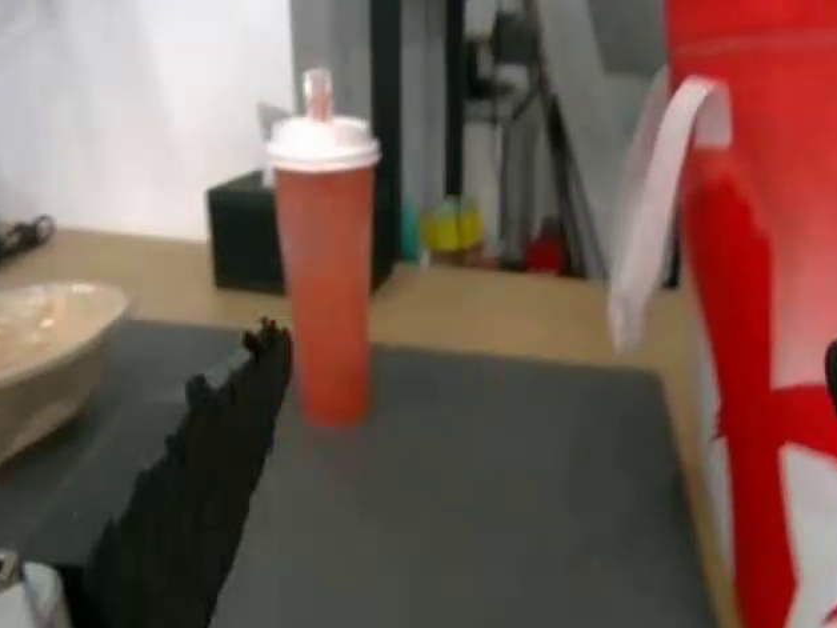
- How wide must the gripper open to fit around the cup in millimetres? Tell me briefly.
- Just about 70mm.
